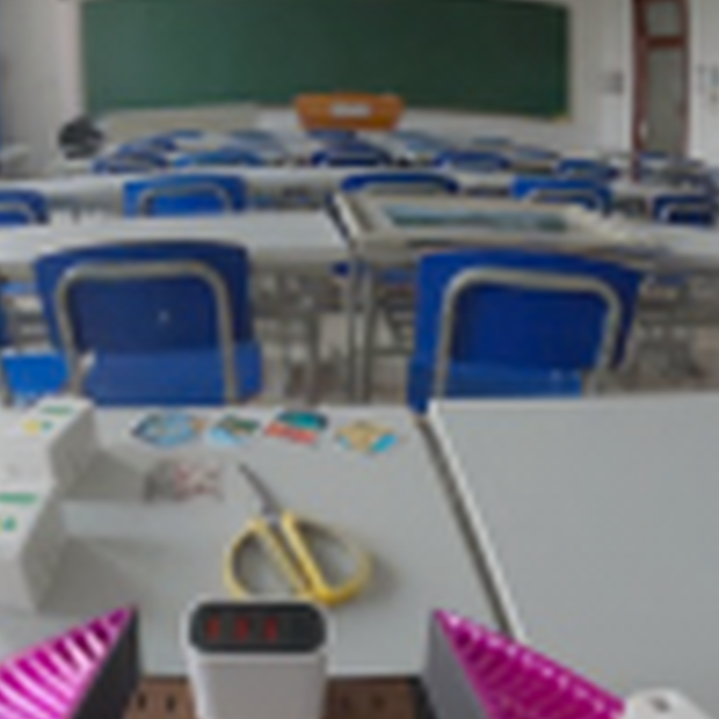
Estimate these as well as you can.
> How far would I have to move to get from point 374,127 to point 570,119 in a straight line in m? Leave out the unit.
3.324
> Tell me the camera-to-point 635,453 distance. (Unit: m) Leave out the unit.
0.484
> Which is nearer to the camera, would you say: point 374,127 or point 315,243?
point 315,243
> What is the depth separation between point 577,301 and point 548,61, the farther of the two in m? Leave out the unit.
5.948
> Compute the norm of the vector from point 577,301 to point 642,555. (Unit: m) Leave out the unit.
0.700
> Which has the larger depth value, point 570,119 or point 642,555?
point 570,119
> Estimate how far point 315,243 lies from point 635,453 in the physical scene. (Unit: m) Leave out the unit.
0.762
